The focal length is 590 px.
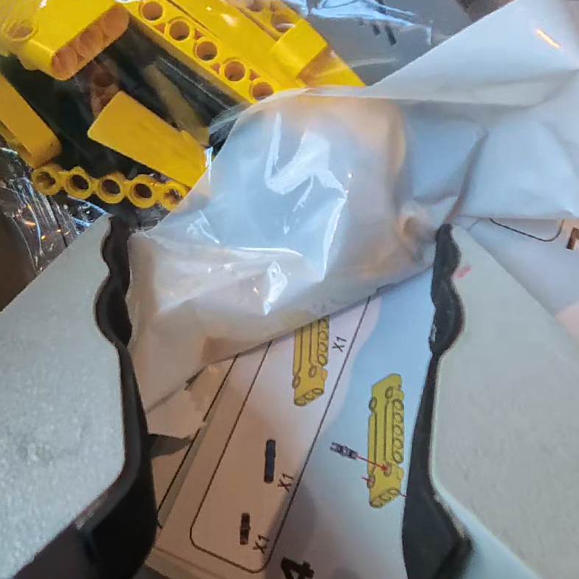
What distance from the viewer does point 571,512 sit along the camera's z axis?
0.228ft

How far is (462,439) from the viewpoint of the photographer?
79 mm

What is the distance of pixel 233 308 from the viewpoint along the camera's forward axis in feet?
0.401

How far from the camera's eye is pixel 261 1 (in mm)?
128
